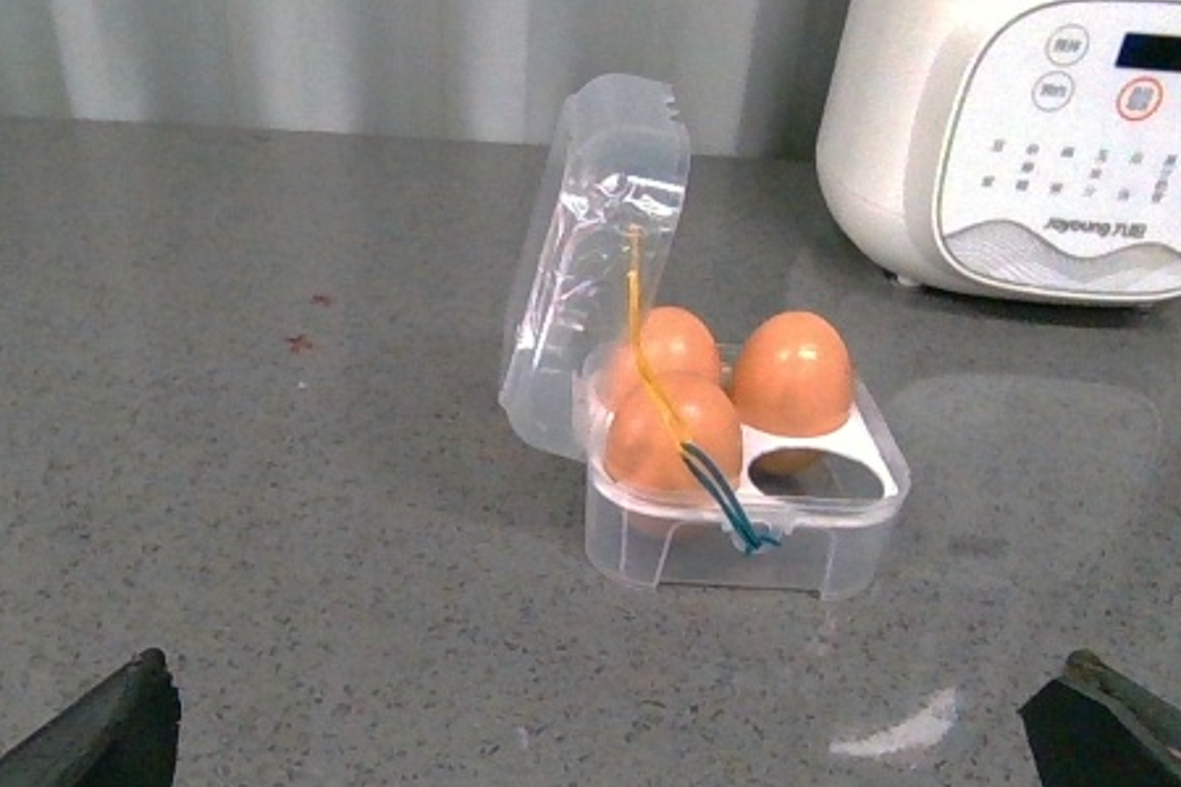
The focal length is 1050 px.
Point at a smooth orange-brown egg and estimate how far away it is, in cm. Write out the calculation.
Position in the image: (793, 389)
Edge pixels: (733, 375), (851, 375)
Size in the image = 851 - 733 = 118 px
Actual size: about 3.9 cm
Distance = focal length * actual size / size in the image = 1050 * 3.9 / 118 = 34.7 cm
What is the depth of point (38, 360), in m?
0.441
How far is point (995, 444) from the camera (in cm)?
42.4
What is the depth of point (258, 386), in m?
0.430
